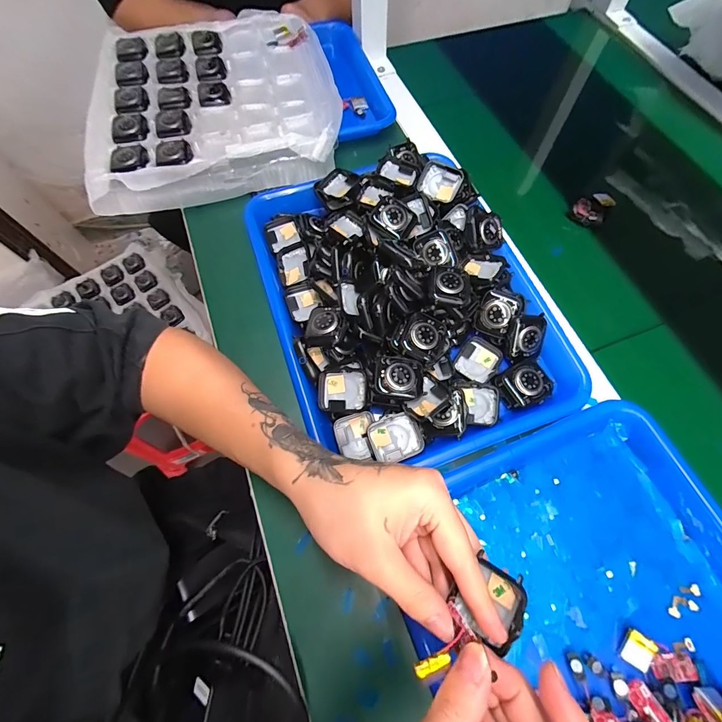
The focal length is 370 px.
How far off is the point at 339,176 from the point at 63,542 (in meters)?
0.40

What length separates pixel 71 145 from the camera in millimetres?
1069

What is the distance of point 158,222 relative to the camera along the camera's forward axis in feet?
2.71

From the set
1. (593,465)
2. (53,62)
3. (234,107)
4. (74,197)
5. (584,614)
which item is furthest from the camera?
(74,197)

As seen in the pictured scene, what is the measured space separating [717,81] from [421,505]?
2.453 feet

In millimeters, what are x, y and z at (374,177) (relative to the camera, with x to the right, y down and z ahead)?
(15, -193, 379)

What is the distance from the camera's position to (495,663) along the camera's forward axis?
19.0cm

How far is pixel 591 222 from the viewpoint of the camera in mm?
407

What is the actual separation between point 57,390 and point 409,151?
1.296 ft

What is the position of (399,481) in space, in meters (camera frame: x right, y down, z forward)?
(0.023, 0.070, 0.216)

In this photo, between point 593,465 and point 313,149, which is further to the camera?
point 313,149

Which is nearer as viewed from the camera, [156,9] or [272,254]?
[272,254]

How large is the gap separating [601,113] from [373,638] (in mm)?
900

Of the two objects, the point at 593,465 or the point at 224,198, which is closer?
the point at 593,465

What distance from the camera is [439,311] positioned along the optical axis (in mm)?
339

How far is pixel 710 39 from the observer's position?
0.48m

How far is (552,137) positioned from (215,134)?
718 mm

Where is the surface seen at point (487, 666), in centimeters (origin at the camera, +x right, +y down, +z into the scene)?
(6.4, 15.1, 18.7)

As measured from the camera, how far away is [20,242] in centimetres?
95.3

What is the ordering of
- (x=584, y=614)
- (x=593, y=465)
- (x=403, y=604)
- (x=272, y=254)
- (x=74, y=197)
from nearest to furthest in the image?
(x=403, y=604)
(x=584, y=614)
(x=593, y=465)
(x=272, y=254)
(x=74, y=197)

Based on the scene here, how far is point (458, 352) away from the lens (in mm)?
351

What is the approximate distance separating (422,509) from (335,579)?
136 millimetres

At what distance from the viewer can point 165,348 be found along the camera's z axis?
0.31 meters
